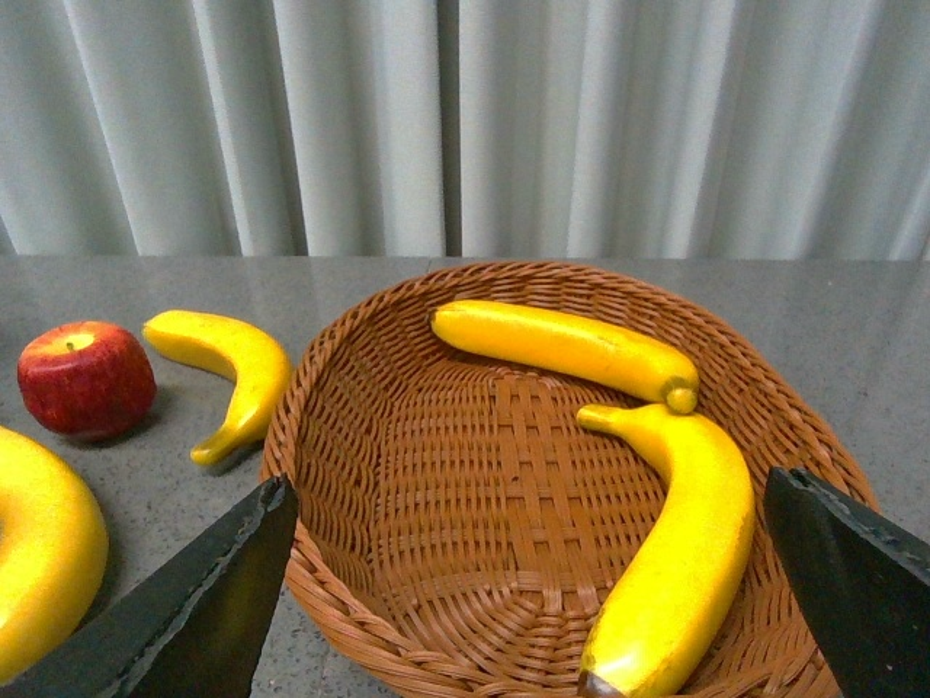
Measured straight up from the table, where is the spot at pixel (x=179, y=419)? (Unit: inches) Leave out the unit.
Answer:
0.0
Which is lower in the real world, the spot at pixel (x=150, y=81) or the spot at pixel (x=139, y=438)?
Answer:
spot at pixel (x=139, y=438)
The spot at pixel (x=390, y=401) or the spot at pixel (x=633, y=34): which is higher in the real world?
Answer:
spot at pixel (x=633, y=34)
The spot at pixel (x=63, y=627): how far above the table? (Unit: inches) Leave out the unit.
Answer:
0.9
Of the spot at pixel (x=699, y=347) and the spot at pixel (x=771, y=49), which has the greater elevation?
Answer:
spot at pixel (x=771, y=49)
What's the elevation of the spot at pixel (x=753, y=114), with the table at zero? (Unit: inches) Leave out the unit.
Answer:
5.7
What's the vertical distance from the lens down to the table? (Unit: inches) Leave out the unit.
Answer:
8.7
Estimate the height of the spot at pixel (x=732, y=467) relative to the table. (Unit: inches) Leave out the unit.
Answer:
1.7
